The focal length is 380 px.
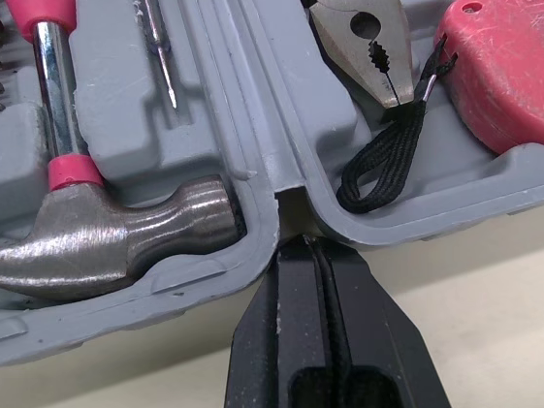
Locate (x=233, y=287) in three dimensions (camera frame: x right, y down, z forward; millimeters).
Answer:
(-8, 18, 80)

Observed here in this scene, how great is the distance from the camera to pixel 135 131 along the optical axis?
101 mm

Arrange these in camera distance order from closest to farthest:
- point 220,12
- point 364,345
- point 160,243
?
point 364,345, point 160,243, point 220,12

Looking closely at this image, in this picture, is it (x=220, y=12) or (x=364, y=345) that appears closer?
(x=364, y=345)

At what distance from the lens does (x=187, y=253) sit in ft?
0.293

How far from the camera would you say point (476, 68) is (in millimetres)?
102

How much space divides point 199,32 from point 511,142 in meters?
0.090

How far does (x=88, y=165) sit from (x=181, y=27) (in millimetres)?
47

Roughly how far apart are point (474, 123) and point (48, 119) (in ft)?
0.389

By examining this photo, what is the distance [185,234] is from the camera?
0.089 metres

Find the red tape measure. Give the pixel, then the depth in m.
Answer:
[525, 69], 0.100 m

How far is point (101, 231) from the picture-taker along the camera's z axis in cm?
9.0

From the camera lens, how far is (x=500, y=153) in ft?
0.345

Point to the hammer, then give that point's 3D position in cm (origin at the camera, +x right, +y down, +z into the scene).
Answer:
(97, 238), at (-4.1, 0.8, 8.9)

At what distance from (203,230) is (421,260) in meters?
0.062

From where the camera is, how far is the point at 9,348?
7.9 cm

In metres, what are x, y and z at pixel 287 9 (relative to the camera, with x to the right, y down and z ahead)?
(0.004, -0.057, 0.113)

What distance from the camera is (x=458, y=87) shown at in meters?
0.110
